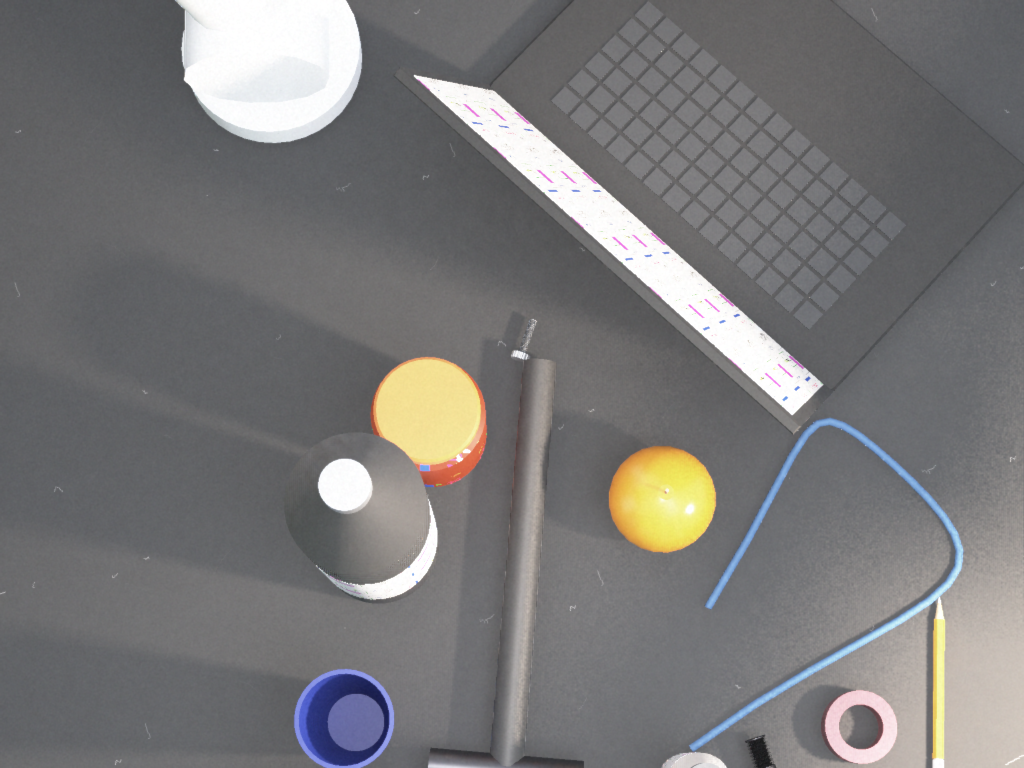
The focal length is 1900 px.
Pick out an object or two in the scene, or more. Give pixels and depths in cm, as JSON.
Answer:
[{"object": "laptop", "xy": [741, 174], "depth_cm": 144.4}]

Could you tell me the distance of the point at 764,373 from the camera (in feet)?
4.148

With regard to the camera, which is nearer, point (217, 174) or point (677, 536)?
point (677, 536)

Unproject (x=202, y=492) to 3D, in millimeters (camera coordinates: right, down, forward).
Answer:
(-229, 80, 1407)

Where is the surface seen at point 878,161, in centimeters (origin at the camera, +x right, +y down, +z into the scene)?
(27.9, -16.9, 144.6)

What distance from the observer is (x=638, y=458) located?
4.450 ft

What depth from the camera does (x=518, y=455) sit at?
54.85 inches

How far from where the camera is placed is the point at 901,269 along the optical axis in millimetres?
1430

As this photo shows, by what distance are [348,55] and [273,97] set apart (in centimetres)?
7.9

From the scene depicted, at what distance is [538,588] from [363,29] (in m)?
0.455

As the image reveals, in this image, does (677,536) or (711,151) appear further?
(711,151)

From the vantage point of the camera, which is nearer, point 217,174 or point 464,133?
point 464,133

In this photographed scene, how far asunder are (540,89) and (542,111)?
18 millimetres

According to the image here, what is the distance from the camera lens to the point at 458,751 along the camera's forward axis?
4.443 ft

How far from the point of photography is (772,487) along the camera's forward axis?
140.5cm

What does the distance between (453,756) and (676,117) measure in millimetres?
508

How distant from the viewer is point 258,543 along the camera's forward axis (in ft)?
4.594

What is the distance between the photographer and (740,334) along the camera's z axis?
4.349 ft
